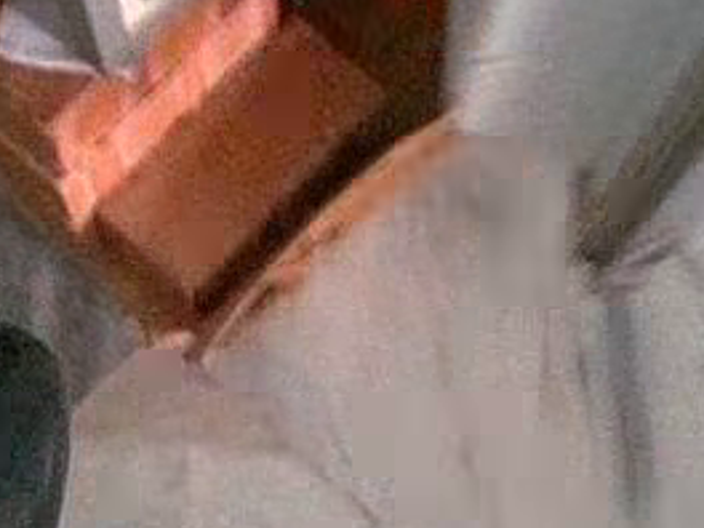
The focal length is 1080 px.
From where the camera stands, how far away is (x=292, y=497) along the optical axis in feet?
2.334

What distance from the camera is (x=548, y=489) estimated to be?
729mm

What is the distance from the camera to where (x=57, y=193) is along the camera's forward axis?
672 mm

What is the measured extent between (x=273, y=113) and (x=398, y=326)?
6.71 inches

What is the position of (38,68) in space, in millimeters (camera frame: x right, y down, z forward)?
(-174, -108, 600)

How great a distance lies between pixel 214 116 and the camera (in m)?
0.731

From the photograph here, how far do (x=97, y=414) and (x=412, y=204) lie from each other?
0.269 meters

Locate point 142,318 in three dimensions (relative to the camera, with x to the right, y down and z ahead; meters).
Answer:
(-0.143, 0.038, 0.733)

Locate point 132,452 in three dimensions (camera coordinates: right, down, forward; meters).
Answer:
(-0.148, 0.127, 0.713)

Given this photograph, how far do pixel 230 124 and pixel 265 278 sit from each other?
112 mm

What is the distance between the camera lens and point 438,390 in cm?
74.5

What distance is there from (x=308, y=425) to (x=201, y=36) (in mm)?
264

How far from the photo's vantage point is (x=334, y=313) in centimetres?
75.8

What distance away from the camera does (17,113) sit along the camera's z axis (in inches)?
24.00

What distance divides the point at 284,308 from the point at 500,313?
0.153 metres

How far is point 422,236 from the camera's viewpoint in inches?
30.82

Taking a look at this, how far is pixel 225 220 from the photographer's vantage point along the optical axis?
0.710m
